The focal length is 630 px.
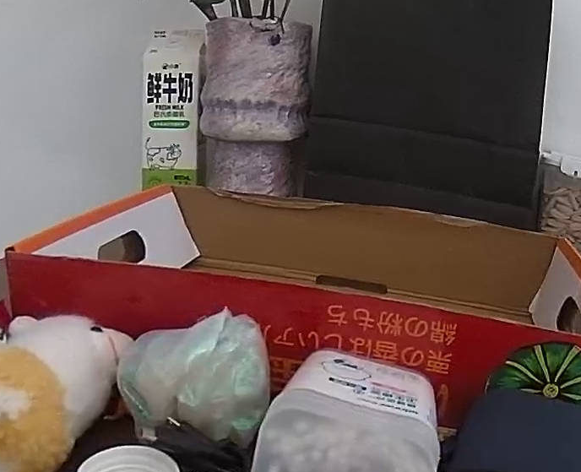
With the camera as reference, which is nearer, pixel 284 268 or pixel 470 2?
pixel 284 268

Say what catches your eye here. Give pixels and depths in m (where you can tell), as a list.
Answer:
- plastic bag (199,375): 0.248 m
- box (343,324): 0.284 m
- milk carton (170,109): 0.771 m
- black paper bag (431,88): 0.659 m
- clear cotton-swab tub (351,459)

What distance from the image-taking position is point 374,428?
21.3 cm

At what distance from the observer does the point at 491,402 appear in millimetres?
251

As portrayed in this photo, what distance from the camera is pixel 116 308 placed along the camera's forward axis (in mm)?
307

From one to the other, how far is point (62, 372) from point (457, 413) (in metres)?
0.18

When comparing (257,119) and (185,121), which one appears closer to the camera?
(257,119)

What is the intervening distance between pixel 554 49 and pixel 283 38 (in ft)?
1.05

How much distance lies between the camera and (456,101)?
651 mm

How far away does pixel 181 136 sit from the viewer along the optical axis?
0.78 meters

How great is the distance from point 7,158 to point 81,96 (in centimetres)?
18.5

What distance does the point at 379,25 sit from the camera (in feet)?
2.19

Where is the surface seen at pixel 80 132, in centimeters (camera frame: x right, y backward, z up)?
(-31.6, -93.4, 17.4)

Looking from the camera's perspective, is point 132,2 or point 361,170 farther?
point 132,2

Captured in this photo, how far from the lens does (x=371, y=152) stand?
2.265 ft

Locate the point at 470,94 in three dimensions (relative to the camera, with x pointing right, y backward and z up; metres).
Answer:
(0.188, -0.643, 0.159)

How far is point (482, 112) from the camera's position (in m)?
0.64

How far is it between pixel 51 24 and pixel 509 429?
921 millimetres
